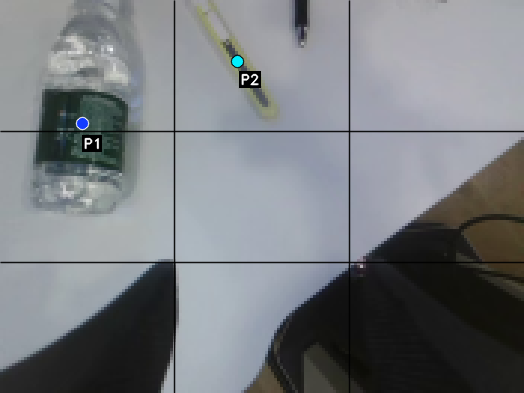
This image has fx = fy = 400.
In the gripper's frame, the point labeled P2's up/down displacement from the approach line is 46 mm up.
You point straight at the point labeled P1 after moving 125 mm to the left and 12 mm up.
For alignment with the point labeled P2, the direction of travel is left.
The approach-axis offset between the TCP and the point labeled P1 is 168 mm.
